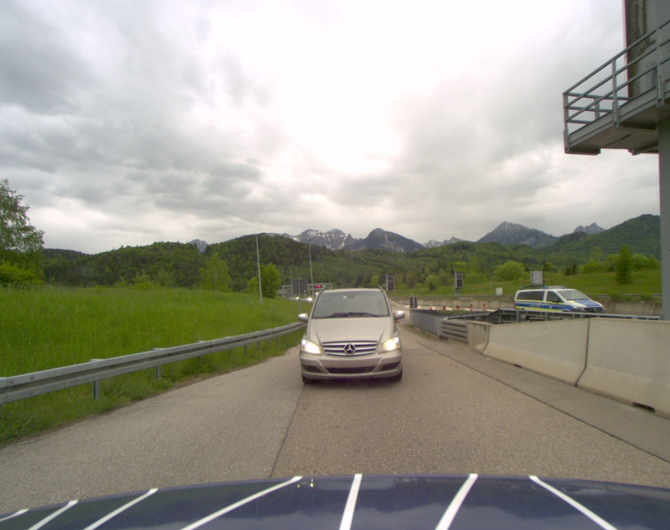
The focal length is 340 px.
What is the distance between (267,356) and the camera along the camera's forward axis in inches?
419

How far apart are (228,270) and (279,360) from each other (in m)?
55.8

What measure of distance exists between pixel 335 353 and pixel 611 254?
5989 centimetres

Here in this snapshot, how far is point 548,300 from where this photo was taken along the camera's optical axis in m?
18.0

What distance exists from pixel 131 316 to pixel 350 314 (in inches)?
306

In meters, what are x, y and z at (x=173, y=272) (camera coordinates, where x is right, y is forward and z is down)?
(-17.51, 39.24, 1.02)

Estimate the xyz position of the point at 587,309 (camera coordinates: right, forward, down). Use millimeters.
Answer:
(12582, 15860, 2198)

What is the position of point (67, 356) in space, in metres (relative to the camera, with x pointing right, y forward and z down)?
(-5.80, 7.74, 2.02)

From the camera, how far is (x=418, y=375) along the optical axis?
7101mm

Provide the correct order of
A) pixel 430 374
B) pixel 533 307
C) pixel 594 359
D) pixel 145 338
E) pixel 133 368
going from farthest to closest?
pixel 533 307
pixel 145 338
pixel 430 374
pixel 133 368
pixel 594 359

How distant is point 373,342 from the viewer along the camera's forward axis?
18.9ft

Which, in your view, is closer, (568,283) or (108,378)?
(108,378)

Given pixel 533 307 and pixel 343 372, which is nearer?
pixel 343 372

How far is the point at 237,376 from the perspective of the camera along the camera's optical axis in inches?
320

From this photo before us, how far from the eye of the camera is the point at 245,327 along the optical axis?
15152 mm

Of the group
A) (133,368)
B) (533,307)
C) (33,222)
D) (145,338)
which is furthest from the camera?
(33,222)

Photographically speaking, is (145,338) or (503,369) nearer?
(503,369)

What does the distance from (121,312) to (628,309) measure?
27318 mm

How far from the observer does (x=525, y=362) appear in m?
6.78

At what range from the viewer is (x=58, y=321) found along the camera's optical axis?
29.6 feet

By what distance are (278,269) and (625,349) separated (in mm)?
54413

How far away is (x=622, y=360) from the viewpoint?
14.7 ft

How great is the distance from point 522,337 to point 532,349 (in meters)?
0.42
